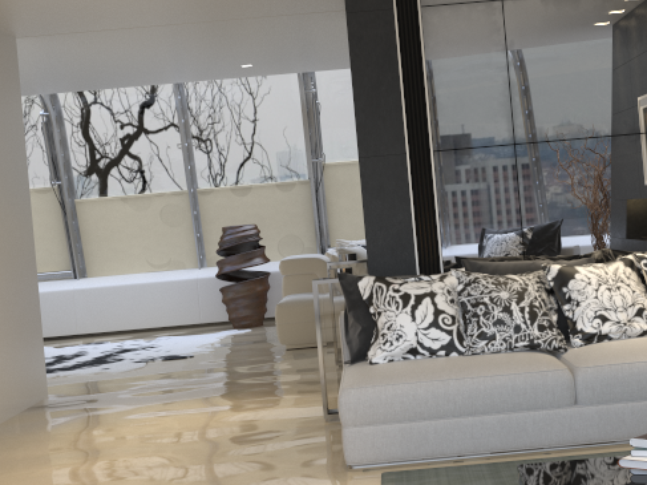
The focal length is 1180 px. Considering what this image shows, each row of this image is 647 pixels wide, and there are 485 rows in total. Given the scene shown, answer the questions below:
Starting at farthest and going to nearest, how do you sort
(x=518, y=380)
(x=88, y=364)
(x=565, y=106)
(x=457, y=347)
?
(x=88, y=364)
(x=565, y=106)
(x=457, y=347)
(x=518, y=380)

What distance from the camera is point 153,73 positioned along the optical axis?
41.0 feet

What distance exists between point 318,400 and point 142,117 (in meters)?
7.49

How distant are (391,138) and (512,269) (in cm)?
112

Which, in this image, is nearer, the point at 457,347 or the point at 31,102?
the point at 457,347

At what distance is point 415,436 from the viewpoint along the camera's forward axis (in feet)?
18.8

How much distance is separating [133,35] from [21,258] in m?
2.10

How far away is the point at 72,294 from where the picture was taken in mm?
14868

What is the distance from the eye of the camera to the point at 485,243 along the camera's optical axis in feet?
23.3

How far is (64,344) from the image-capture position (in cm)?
1423

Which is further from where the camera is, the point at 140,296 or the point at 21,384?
the point at 140,296

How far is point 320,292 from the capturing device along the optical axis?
7243 millimetres

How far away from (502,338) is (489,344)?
0.26 ft

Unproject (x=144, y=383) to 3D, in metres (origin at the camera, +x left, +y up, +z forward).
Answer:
(1.49, -1.17, 9.95)

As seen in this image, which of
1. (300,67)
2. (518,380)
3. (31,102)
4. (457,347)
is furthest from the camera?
(31,102)

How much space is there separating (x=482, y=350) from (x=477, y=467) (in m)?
0.80

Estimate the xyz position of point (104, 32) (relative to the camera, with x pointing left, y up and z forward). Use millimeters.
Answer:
(1779, 1711, 9691)

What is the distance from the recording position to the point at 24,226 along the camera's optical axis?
9.44m

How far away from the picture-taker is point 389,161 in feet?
23.3

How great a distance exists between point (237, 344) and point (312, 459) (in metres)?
6.23

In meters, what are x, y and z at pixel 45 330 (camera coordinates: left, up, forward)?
(3.44, -1.09, 14.90)

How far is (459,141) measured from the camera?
23.2ft

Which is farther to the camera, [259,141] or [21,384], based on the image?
[259,141]
